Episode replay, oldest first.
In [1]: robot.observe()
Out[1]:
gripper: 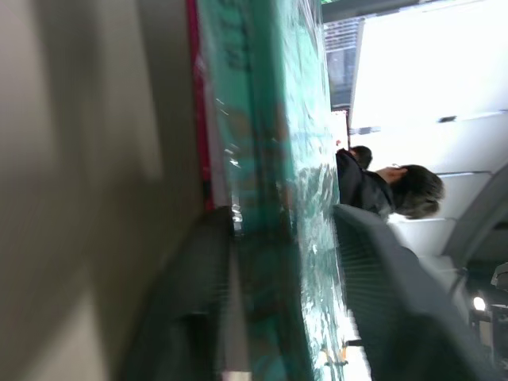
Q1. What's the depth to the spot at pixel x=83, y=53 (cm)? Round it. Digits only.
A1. 8

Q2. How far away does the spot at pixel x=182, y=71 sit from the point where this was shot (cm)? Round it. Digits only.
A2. 14

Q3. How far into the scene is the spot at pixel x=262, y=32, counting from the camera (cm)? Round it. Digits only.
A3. 7

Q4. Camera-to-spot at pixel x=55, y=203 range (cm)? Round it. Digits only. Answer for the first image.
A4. 7

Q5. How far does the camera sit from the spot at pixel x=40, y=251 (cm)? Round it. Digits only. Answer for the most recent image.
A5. 6

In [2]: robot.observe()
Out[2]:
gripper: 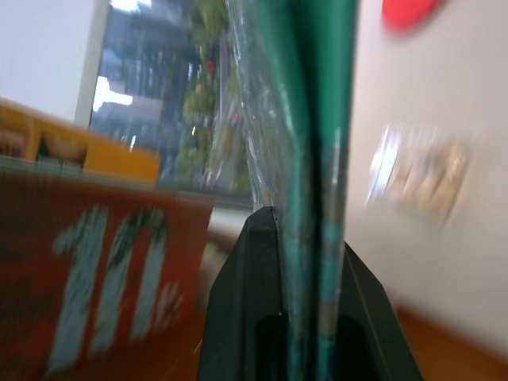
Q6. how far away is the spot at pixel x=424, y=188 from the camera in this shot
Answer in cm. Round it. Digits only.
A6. 36

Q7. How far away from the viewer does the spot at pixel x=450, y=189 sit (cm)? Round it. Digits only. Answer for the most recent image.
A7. 34

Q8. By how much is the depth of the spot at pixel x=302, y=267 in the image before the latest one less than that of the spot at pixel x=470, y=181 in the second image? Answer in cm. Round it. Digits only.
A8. 24

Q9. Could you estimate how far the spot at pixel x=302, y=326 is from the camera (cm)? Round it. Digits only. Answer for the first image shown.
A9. 8

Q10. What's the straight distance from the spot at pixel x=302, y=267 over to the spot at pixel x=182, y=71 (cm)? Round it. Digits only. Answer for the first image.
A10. 10

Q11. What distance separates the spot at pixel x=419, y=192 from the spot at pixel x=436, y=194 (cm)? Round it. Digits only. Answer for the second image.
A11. 2

